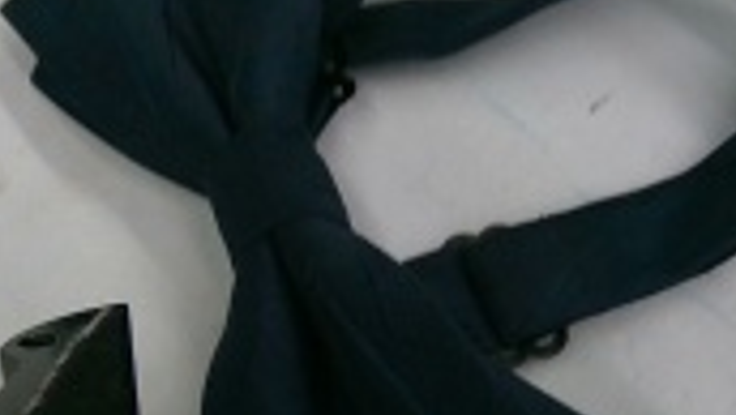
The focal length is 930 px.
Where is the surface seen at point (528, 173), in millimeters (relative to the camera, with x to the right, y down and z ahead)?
(25, -5, 144)

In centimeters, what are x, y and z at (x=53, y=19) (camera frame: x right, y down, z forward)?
(-4.8, -2.8, 14.7)

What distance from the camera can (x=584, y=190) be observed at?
143mm

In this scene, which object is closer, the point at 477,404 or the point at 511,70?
the point at 477,404

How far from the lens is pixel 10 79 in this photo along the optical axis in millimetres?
155

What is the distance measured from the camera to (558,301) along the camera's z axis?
13.0 cm

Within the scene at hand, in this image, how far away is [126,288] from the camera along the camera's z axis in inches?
5.39

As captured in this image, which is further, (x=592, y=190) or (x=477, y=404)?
(x=592, y=190)

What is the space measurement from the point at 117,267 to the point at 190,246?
0.011 meters

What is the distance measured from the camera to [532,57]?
0.505ft

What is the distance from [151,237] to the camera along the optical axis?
141 millimetres

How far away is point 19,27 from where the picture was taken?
15.0 cm

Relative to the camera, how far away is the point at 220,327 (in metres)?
0.134

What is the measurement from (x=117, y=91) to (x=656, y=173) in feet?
0.269

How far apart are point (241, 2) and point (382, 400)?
0.205 feet

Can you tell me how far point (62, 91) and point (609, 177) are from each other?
86 millimetres

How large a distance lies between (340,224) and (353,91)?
36 mm

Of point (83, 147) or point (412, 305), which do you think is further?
point (83, 147)

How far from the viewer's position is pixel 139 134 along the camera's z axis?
0.141m

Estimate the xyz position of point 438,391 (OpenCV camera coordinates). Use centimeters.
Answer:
(0.8, 2.1, 10.3)
